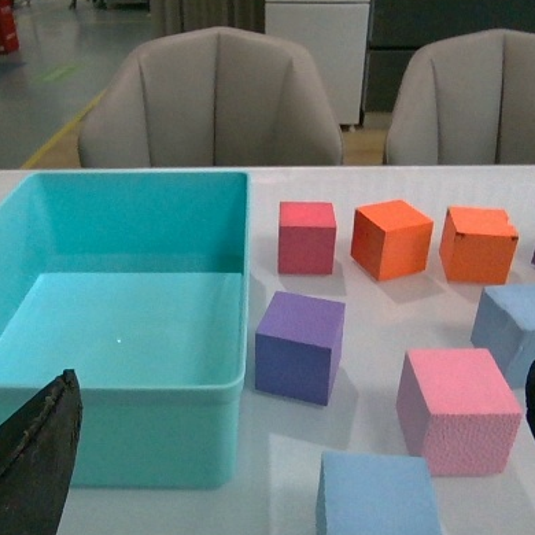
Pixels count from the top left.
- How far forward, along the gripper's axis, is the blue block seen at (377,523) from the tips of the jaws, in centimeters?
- About 9.3 cm
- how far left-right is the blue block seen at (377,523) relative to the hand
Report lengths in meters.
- Right: 0.062 m
